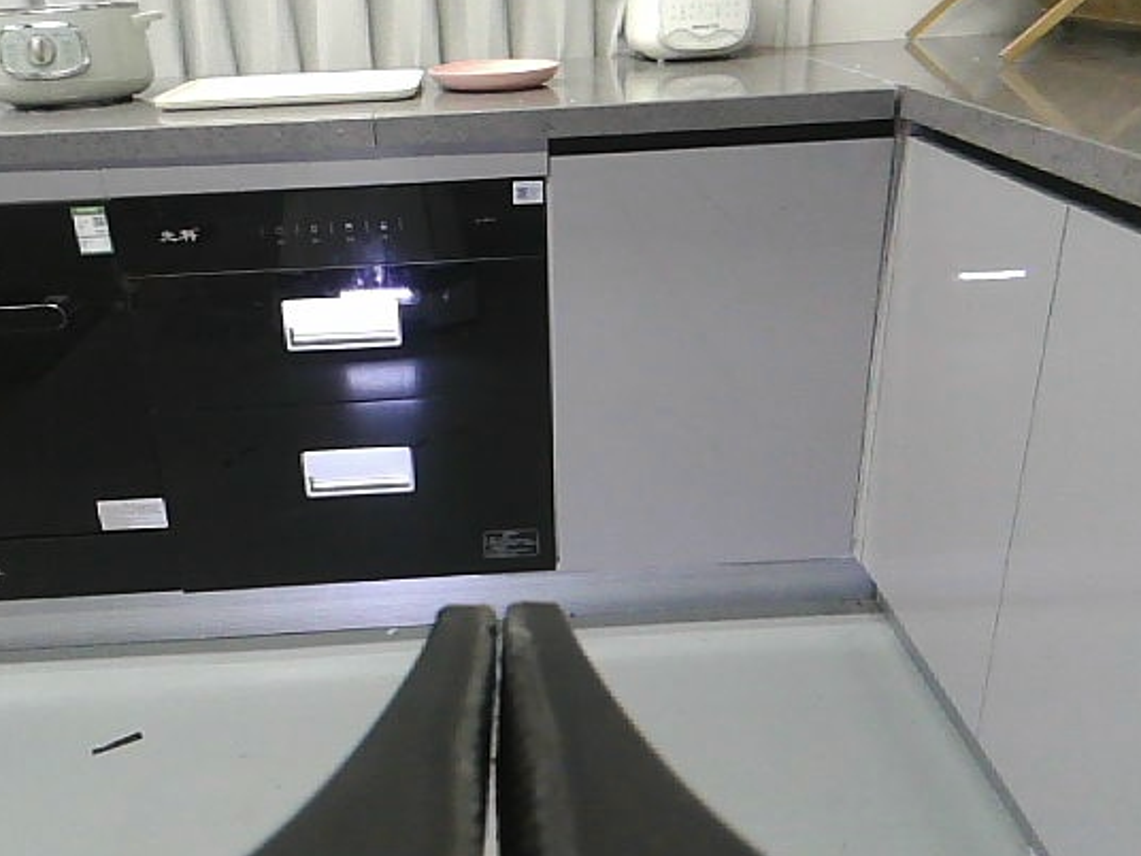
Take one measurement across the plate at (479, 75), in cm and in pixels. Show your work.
True size ≈ 17.7 cm
Opposite edges: (431, 75), (552, 75)
Size in pixels = 552 − 431 = 121 px
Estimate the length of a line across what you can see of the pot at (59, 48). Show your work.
True size ≈ 13.3 cm
Opposite edges: (57, 5), (63, 102)
Size in pixels = √((63 − 57)² + (102 − 5)²) = 97 px
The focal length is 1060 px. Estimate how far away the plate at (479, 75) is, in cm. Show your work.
Distance from the camera = focal length × true size / size in pixels = 1060 × 17.7 / 121 = 155.1 cm
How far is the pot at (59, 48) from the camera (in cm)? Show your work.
Distance from the camera = focal length × true size / size in pixels = 1060 × 13.3 / 97 = 145.3 cm
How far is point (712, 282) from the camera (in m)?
1.48
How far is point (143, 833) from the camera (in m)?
1.36
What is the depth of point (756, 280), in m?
1.48
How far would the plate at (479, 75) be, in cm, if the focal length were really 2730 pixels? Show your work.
Distance from the camera = focal length × true size / size in pixels = 2730 × 17.7 / 121 = 399.3 cm
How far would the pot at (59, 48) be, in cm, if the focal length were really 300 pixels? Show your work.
Distance from the camera = focal length × true size / size in pixels = 300 × 13.3 / 97 = 41.1 cm
